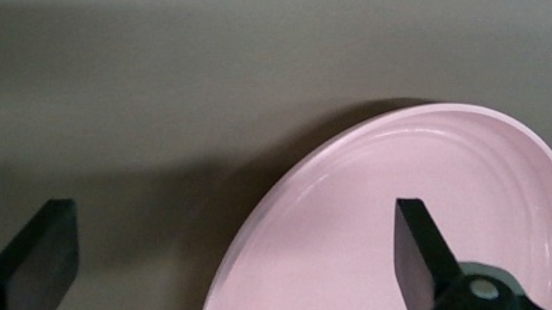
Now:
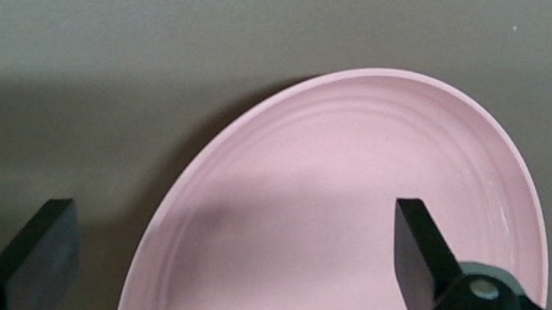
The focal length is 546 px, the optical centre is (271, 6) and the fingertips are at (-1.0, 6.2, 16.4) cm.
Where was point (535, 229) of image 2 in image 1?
out of view
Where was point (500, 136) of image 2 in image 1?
out of view
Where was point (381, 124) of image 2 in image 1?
[442, 149]
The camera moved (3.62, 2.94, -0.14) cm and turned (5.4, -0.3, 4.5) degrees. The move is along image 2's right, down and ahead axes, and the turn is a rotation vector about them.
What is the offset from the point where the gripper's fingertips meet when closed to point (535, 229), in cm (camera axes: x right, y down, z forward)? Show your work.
Same point in image 1: out of view, so can't triangulate
Estimated depth ≈ 25.2 cm
Right of the camera ≈ 12.3 cm
Down from the camera ≈ 10.4 cm
From the fingertips = (right, down, depth) - fingertips = (12.3, 10.4, 25.2) - (-1.0, 6.2, 16.4) = (13.3, 4.2, 8.8) cm
Between the fingers? no
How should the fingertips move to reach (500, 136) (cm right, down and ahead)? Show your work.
Same point in image 1: out of view, so can't triangulate
Estimated depth ≈ 24.1 cm
Right of the camera = (x - centre x) · depth / focal length = (500 - 271) · 24.1 / 546 = 10.1 cm
Down from the camera = (y - centre y) · depth / focal length = (136 - 6) · 24.1 / 546 = 5.7 cm
From the fingertips = (right, down, depth) - fingertips = (10.1, 5.7, 24.1) - (-1.0, 6.2, 16.4) = (11.1, -0.5, 7.7) cm
Between the fingers? no
